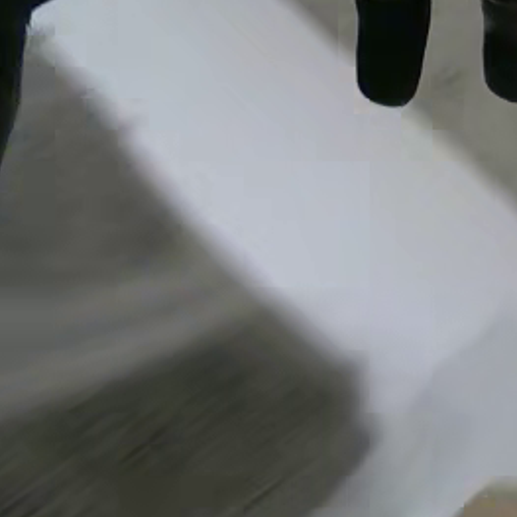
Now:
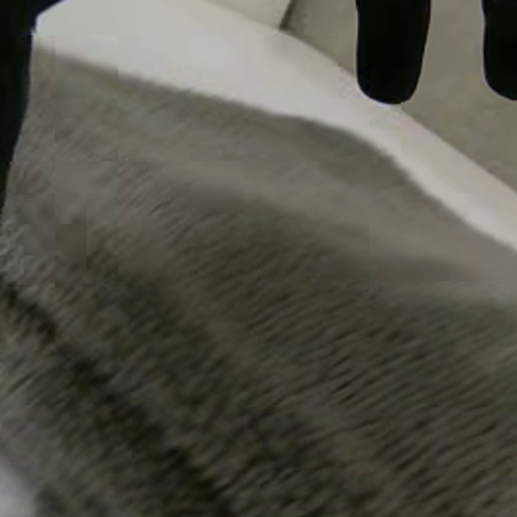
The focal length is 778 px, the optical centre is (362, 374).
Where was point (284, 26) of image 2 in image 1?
out of view
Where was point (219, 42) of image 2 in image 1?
out of view
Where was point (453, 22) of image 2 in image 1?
out of view
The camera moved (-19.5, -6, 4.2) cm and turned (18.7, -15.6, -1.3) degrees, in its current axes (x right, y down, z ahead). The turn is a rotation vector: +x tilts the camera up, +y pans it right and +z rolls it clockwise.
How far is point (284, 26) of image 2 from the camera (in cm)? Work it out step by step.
Same point in image 1: out of view, so can't triangulate
Estimated depth ~ 91.8 cm
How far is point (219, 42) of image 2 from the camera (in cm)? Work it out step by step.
Same point in image 1: out of view, so can't triangulate
Estimated depth ~ 66.4 cm
